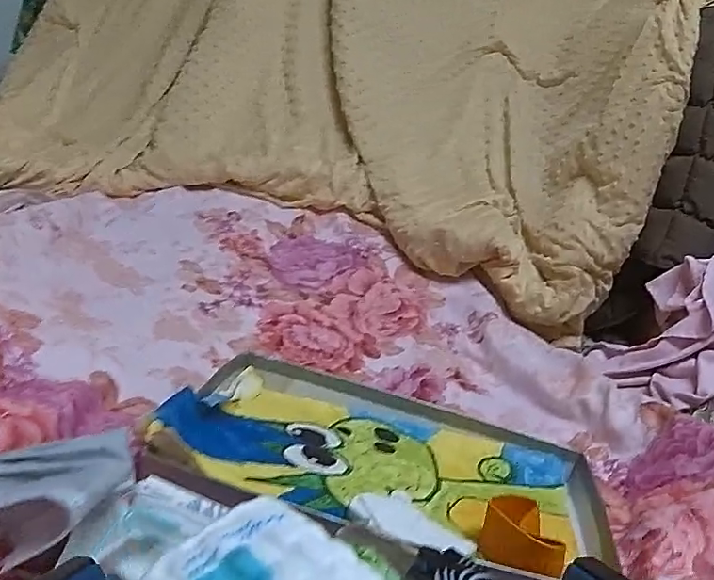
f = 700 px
Figure out the depth difference between point (x=683, y=271) and the closer point (x=98, y=539)
I need it in m. A rough figure will do. Return JSON.
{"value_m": 0.62}
In this picture, how far from the camera is point (x=121, y=282)? I need it in m. A rough figure will do. Return JSON.
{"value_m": 0.80}
how far away is point (x=26, y=468) from point (x=75, y=141)
I need it in m. A rough figure will do. Return JSON.
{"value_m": 0.86}
Tell me the distance from the viewpoint to point (x=26, y=468). I need it in m. A rough figure will do. Return JSON.
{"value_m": 0.32}
